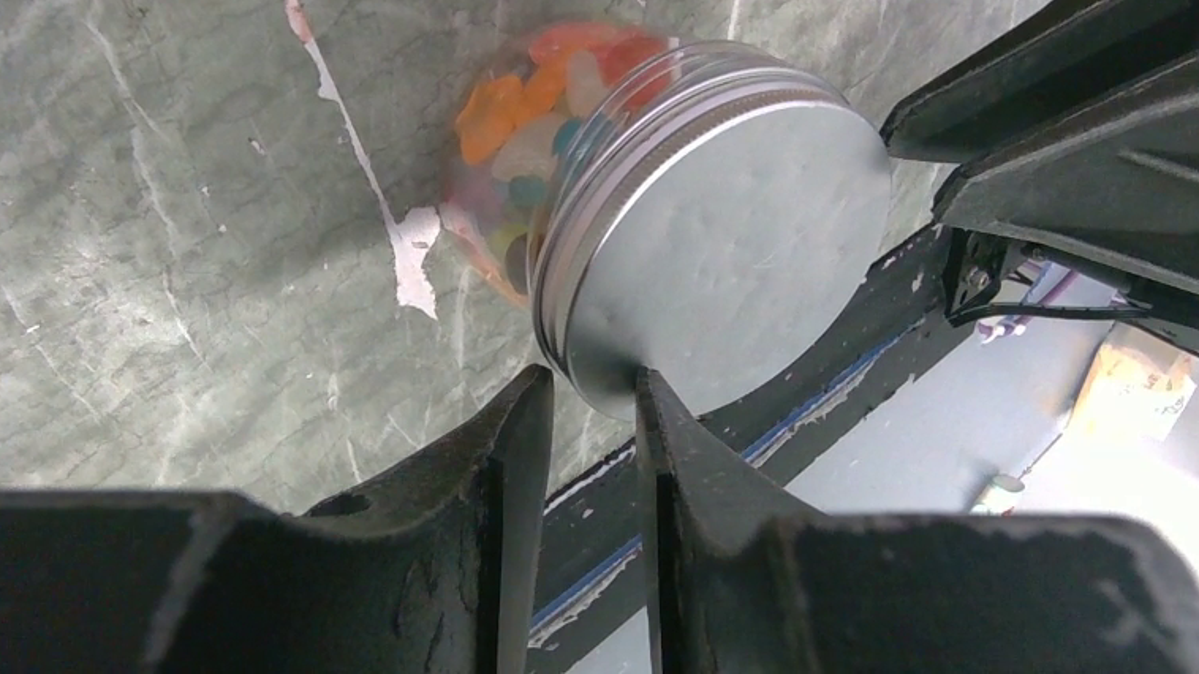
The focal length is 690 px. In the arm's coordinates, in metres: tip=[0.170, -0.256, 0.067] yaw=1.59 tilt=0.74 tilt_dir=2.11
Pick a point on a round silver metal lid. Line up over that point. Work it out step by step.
Round silver metal lid: at (717, 238)
Where the gripper would land: (591, 378)
Offset right in the picture ≈ 0.019 m
Offset up in the picture ≈ 0.034 m
Picture right, in the arm's axes = (cos(yaw), sin(yaw)) = (cos(1.59), sin(1.59)) = (-0.019, 1.000)
Picture up, in the arm's axes = (-sin(yaw), cos(yaw)) = (-1.000, -0.019)
Move = offset right · picture right + offset up · picture up = 0.019 · (-0.019, 1.000) + 0.034 · (-1.000, -0.019) = (-0.034, 0.018) m
New position = tip + move = (0.170, -0.256) + (-0.034, 0.018) = (0.136, -0.238) m
Length of the move = √((-0.034)² + 0.018²) = 0.038 m
Lined up before the move (within 0.02 m)? 0.038 ≥ 0.02, so no
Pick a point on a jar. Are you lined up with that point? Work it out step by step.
Jar: at (669, 171)
Where the gripper would land: (591, 378)
Offset right in the picture ≈ 0.006 m
Offset up in the picture ≈ 0.050 m
Picture right, in the arm's axes = (cos(yaw), sin(yaw)) = (cos(1.59), sin(1.59)) = (-0.019, 1.000)
Picture up, in the arm's axes = (-sin(yaw), cos(yaw)) = (-1.000, -0.019)
Move = offset right · picture right + offset up · picture up = 0.006 · (-0.019, 1.000) + 0.050 · (-1.000, -0.019) = (-0.050, 0.005) m
New position = tip + move = (0.170, -0.256) + (-0.050, 0.005) = (0.120, -0.251) m
Length of the move = √((-0.050)² + 0.005²) = 0.050 m
Lined up (within 0.02 m)? 0.050 ≥ 0.02, so no
